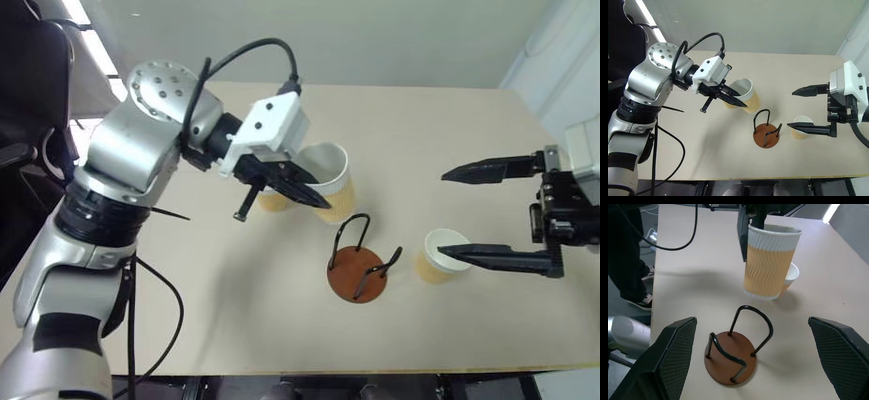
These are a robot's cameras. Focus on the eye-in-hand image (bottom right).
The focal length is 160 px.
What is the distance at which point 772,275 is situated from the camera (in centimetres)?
20.7

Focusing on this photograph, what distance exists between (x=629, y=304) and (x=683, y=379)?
1.33 m

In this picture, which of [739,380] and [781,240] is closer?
[781,240]

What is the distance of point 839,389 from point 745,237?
0.594ft

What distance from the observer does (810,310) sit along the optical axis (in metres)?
0.44

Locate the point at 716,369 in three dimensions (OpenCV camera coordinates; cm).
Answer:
(-3.7, 12.4, 29.9)

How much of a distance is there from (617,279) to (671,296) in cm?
76.0

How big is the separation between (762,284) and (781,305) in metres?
0.23

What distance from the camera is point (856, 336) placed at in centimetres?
7.2

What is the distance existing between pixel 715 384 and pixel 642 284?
1061 millimetres

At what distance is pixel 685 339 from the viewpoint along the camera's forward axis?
0.08 metres

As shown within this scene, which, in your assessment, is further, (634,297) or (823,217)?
(634,297)

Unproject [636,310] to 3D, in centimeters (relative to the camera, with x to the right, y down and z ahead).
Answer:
(-72.8, 5.9, 116.1)

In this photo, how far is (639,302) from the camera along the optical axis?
1.14 m

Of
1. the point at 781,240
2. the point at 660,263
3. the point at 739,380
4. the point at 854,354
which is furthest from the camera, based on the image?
the point at 660,263

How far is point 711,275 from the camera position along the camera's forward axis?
43.7 centimetres

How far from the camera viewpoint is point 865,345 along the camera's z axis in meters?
0.07

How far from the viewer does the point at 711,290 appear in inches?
16.14

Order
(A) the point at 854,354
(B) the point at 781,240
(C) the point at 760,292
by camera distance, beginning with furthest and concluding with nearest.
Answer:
(C) the point at 760,292 → (B) the point at 781,240 → (A) the point at 854,354

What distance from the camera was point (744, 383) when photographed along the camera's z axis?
11.69 inches

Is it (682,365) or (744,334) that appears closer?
(682,365)

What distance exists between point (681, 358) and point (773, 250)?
15.4cm

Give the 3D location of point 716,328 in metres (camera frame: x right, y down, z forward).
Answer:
(-0.043, 0.057, 0.352)
